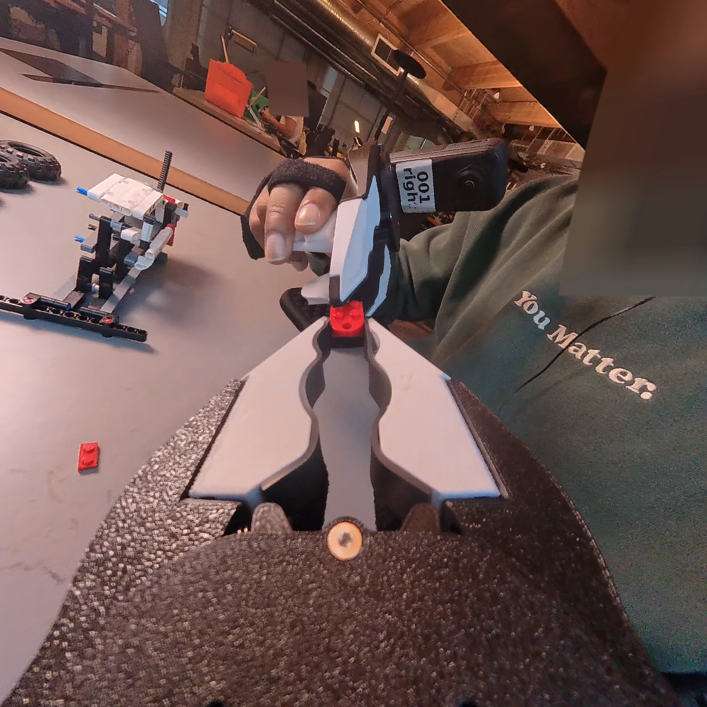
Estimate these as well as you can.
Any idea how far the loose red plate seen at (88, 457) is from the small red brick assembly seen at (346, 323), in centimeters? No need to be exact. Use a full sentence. The distance separating the loose red plate seen at (88, 457) and the small red brick assembly seen at (346, 323) is roughly 17cm.
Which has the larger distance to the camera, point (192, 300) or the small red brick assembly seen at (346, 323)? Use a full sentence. For point (192, 300) versus the small red brick assembly seen at (346, 323), the deeper object is point (192, 300).
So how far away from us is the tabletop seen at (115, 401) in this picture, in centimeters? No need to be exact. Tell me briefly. The tabletop seen at (115, 401) is at a depth of 21cm.
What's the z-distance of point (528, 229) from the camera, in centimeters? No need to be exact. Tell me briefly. Point (528, 229) appears at a camera distance of 32cm.
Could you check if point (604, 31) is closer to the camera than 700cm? yes
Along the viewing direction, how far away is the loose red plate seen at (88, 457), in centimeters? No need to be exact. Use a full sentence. The camera sees the loose red plate seen at (88, 457) at a depth of 17cm.
